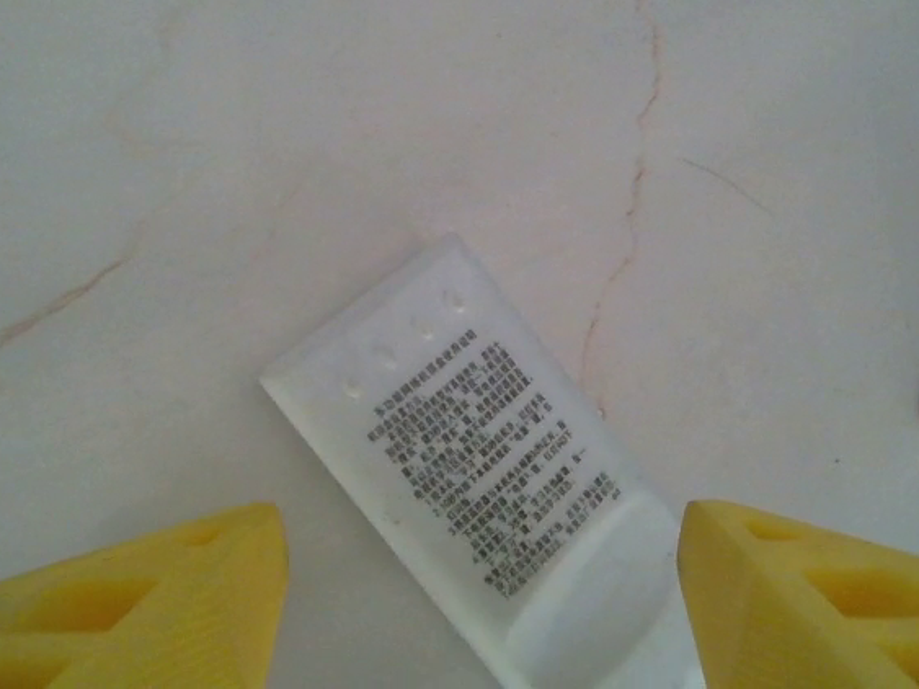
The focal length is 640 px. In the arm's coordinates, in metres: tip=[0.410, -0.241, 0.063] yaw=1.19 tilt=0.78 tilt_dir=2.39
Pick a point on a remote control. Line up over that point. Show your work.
Remote control: at (480, 469)
Where the gripper would land: (437, 523)
Error right in the image ~ 0.008 m
Error up in the image ~ 0.010 m
Image right, in the arm's axes = (cos(yaw), sin(yaw)) = (cos(1.19), sin(1.19)) = (0.372, 0.928)
Image up, in the arm's axes = (-sin(yaw), cos(yaw)) = (-0.928, 0.372)
Move = error right * image right + error up * image up = 0.008 * (0.372, 0.928) + 0.010 * (-0.928, 0.372) = (-0.006, 0.011) m
Target = tip + move = (0.410, -0.241) + (-0.006, 0.011) = (0.404, -0.230) m
Distance to move = sqrt((-0.006)**2 + 0.011**2) = 0.013 m
Already lined up (within 0.02 m)? 0.013 < 0.02, so yes
